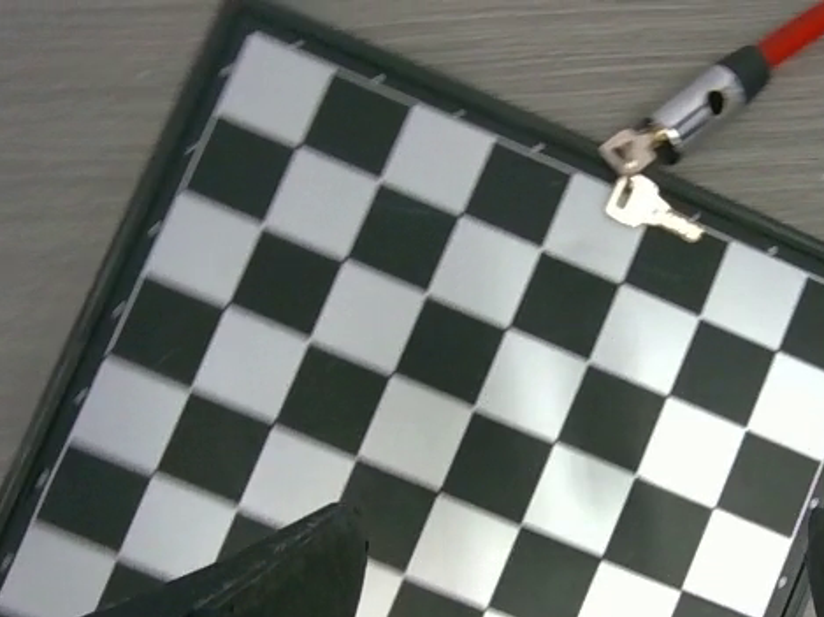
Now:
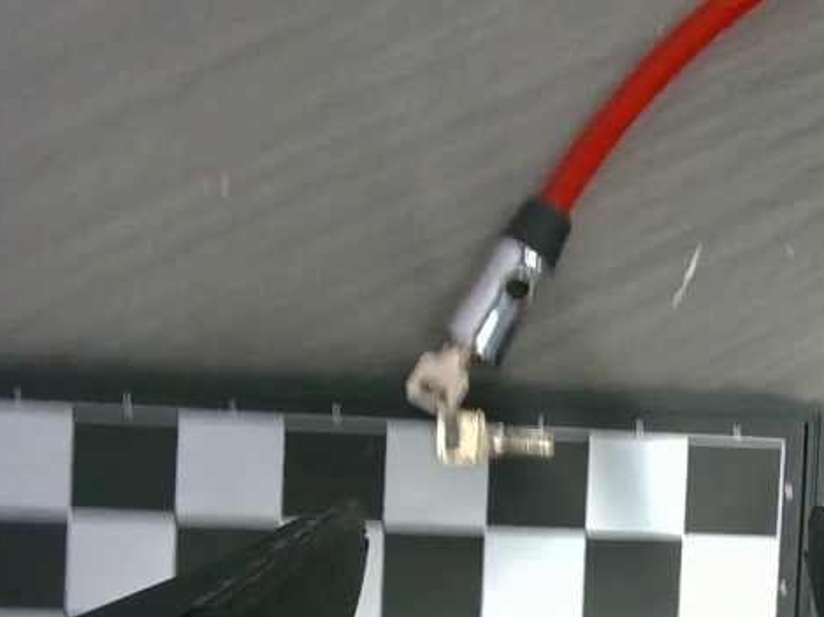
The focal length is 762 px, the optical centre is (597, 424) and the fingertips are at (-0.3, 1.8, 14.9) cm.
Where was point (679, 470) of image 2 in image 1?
[792, 295]
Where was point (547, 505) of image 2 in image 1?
[678, 281]
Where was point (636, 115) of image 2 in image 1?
out of view
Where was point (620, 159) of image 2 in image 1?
out of view
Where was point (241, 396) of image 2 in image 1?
[470, 108]
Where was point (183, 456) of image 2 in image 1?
[406, 133]
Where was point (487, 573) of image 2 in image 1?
[610, 317]
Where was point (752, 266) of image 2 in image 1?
out of view
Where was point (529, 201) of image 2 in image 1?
[747, 46]
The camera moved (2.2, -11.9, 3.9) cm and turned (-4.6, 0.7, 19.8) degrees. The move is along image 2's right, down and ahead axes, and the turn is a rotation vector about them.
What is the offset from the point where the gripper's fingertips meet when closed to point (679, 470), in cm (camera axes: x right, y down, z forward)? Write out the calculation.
Same point in image 1: (792, 295)
Lens distortion: small
With the camera's turn undone = (792, 295) rotated by (4.6, -0.7, -19.8) degrees = (719, 174)
Shift in y = 174 - 470 = -296 px
Pixels from centre = 174 - 424 = -250 px
Depth = (focal length * move down - pixels from centre * move ahead) / shift = (762 * (-11.9) - (-250) * 3.9) / (-296) = (-9067.8 - (-975)) / (-296) = -8092.8 / (-296) = 27.3 cm
Right of the camera = (x - centre x) * depth / focal length = (679 - 597) * 27.3 / 762 = 2.9 cm
Down from the camera = (y - centre y) * depth / focal length = (470 - 424) * 27.3 / 762 = 1.6 cm
Offset = (right, down, depth) - fingertips = (2.9, 1.6, 27.3) - (-0.3, 1.8, 14.9) = (3.2, -0.2, 12.4) cm
Would closing now pinch that exact spot? no
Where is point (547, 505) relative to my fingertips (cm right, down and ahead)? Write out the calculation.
Same point in image 1: (678, 281)
Lens distortion: small
With the camera's turn undone = (678, 281) rotated by (4.6, -0.7, -19.8) degrees = (605, 200)
Shift in y = 200 - 505 = -305 px
Pixels from centre = 200 - 424 = -224 px
Depth = (focal length * move down - pixels from centre * move ahead) / shift = (762 * (-11.9) - (-224) * 3.9) / (-305) = (-9067.8 - (-873.6)) / (-305) = -8194.2 / (-305) = 26.9 cm
Right of the camera = (x - centre x) * depth / focal length = (547 - 597) * 26.9 / 762 = -1.8 cm
Down from the camera = (y - centre y) * depth / focal length = (505 - 424) * 26.9 / 762 = 2.9 cm
Offset = (right, down, depth) - fingertips = (-1.8, 2.9, 26.9) - (-0.3, 1.8, 14.9) = (-1.5, 1.1, 12.0) cm
Would closing now pinch that exact spot? no
